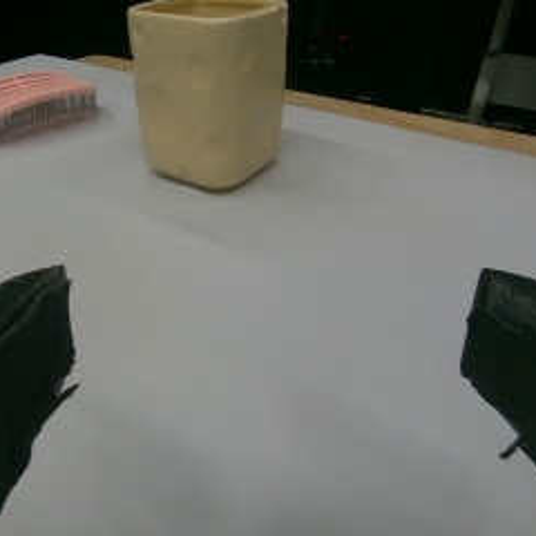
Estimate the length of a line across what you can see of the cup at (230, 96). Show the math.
Real size ≈ 9.8 cm
Opposite edges: (137, 96), (284, 96)
Size in the image = 284 - 137 = 147 px
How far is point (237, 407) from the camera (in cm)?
19.6
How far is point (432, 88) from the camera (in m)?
1.576
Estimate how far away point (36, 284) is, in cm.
8.2
